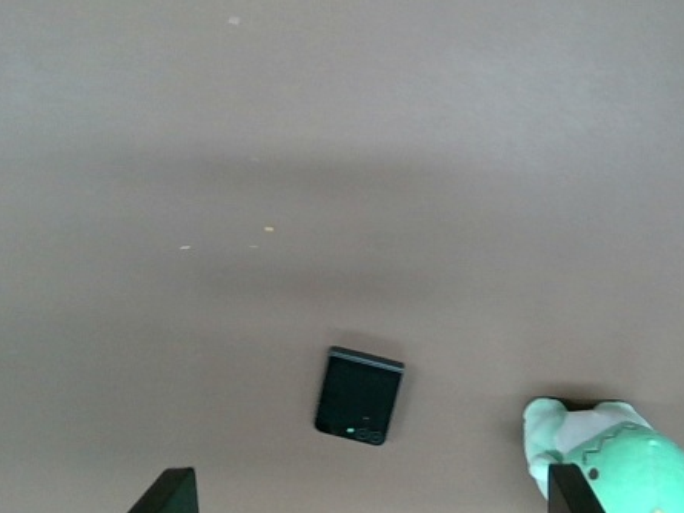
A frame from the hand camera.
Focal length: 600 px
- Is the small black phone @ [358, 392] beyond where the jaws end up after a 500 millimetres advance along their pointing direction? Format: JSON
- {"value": false}
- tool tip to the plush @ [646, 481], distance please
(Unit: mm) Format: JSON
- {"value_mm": 300}
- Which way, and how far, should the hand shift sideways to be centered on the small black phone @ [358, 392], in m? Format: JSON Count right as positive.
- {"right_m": -0.036}
